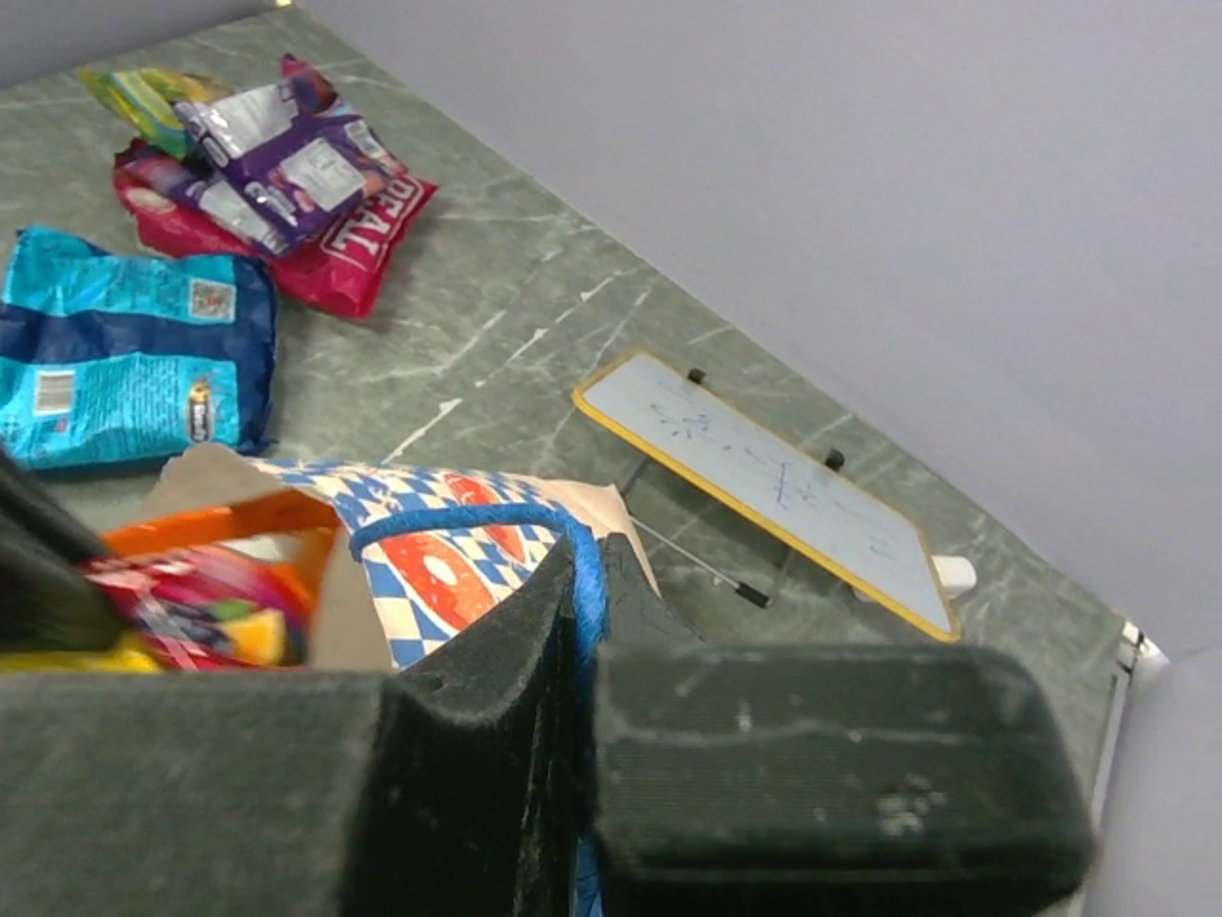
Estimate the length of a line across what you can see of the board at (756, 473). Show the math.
Actual size: about 29.5 cm
Opposite edges: (600, 372), (944, 594)
Size in pixels = sqrt((944 - 600)^2 + (594 - 372)^2) = 409 px
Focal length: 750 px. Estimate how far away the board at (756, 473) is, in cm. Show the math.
Distance = focal length * actual size / size in pixels = 750 * 29.5 / 409 = 54.1 cm
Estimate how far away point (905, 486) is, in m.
0.721
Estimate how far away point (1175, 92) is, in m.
0.468
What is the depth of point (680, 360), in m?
0.723
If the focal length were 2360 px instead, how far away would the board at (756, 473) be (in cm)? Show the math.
Distance = focal length * actual size / size in pixels = 2360 * 29.5 / 409 = 170.2 cm
